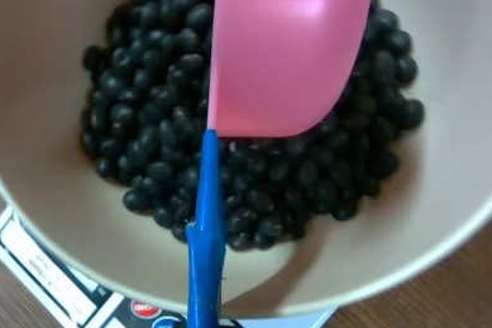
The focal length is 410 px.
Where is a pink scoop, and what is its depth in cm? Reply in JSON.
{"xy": [287, 19], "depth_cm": 8.7}
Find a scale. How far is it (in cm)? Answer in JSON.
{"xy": [115, 326], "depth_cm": 19.2}
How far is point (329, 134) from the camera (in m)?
0.153
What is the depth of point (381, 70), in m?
0.153
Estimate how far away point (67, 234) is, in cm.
12.1
